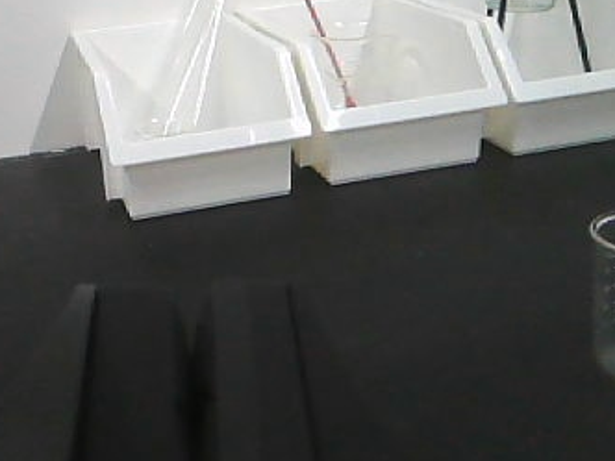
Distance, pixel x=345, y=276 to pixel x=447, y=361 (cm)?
Somewhere around 10.8 centimetres.
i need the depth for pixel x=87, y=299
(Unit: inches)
Close to 4.3 inches.
